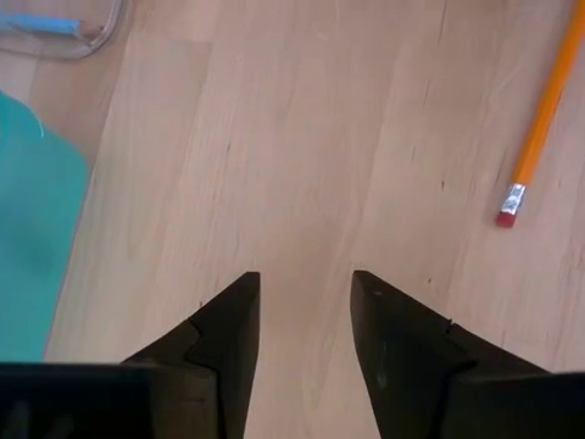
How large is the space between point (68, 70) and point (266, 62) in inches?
4.18

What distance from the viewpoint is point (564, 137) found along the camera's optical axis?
191 mm

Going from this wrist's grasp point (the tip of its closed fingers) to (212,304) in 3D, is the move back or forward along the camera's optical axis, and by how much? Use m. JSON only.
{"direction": "back", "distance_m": 0.027}

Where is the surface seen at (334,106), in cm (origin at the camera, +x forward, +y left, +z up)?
(19.6, -2.0, 5.5)

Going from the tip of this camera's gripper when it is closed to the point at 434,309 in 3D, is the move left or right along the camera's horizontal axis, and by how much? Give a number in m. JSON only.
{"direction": "right", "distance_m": 0.061}

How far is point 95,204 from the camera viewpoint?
0.196 meters

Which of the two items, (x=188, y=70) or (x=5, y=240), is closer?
(x=5, y=240)

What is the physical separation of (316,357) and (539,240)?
11.6cm

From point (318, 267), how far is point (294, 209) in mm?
30

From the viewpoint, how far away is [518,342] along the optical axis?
182mm

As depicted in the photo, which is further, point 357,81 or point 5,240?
point 357,81

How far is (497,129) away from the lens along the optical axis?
7.56 inches

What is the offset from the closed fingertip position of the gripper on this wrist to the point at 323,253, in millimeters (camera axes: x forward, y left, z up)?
(79, -11, 4)

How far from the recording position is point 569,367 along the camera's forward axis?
0.590 feet

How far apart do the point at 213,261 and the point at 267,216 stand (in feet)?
0.112

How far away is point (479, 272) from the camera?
0.186 meters

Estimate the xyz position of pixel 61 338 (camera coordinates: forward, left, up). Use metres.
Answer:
(0.189, 0.116, -0.059)

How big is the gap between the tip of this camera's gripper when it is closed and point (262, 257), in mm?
82

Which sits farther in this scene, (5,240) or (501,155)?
(501,155)

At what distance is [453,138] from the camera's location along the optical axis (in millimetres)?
192

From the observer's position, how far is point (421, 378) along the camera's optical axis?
6.7cm

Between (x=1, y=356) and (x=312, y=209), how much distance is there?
151 millimetres

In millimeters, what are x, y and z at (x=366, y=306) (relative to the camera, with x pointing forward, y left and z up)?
(90, -17, -20)

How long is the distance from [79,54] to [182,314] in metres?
0.148

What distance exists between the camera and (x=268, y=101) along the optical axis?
0.649 ft
